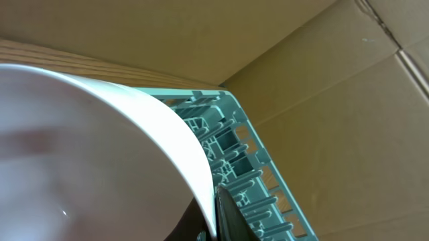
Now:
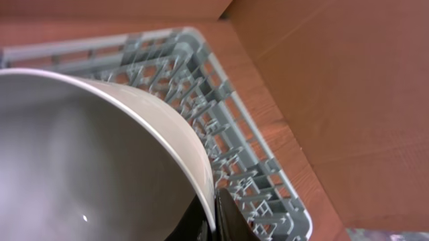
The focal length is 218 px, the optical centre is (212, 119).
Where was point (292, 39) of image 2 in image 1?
[294, 113]
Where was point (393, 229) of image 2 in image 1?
out of view
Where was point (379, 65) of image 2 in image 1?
[373, 142]
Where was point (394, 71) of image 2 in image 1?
[386, 148]
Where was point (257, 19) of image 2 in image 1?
[260, 92]
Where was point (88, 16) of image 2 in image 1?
[122, 61]
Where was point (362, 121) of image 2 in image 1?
[362, 191]
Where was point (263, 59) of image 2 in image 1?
[262, 128]
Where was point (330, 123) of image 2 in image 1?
[331, 192]
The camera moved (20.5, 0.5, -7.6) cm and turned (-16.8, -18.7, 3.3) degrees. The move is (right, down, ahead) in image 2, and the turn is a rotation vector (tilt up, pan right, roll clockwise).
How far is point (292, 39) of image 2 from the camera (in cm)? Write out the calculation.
In image 1: (294, 113)
Lens distortion: small
With the camera's turn undone = (294, 113) rotated by (16.8, 18.7, -3.3) degrees = (398, 28)
Shift in x = 398 - 292 = 106 px
Pixels from centre = 398 - 212 = 186 px
Depth = (focal length * move right - pixels from centre * move ahead) / shift = (218 * 20.5 - 186 * (-7.6)) / 106 = (4469 - (-1413.6)) / 106 = 5882.6 / 106 = 55.5 cm
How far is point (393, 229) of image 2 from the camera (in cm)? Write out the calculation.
In image 1: out of view, so can't triangulate
Depth by eye: about 53.8 cm
